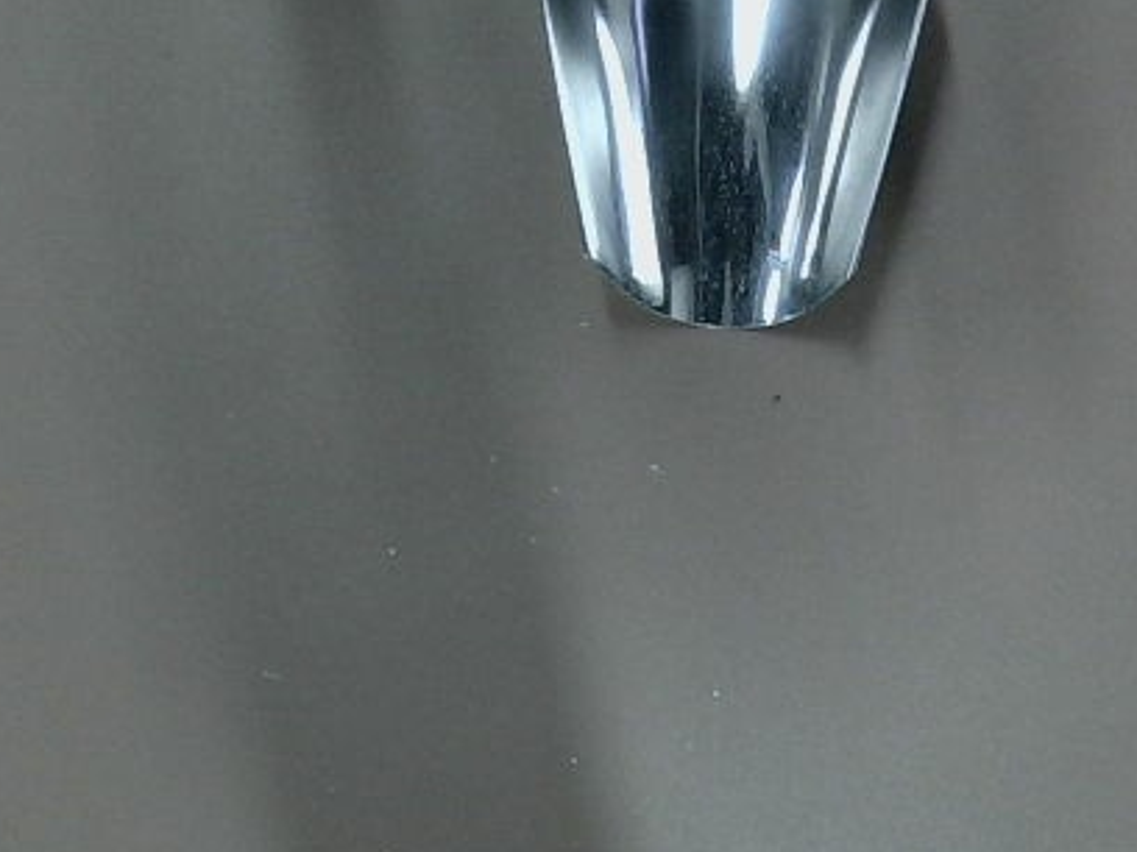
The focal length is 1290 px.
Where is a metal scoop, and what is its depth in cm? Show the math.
Pixel: (737, 93)
Edge pixels: (561, 105), (901, 105)
Size in the image = 901 − 561 = 340 px
Real size ≈ 8.4 cm
Depth = focal length × real size ÷ size in the image = 1290 × 8.4 ÷ 340 = 31.9 cm
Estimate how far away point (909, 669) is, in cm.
35.2
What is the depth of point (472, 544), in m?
0.351
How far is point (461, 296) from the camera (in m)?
0.347
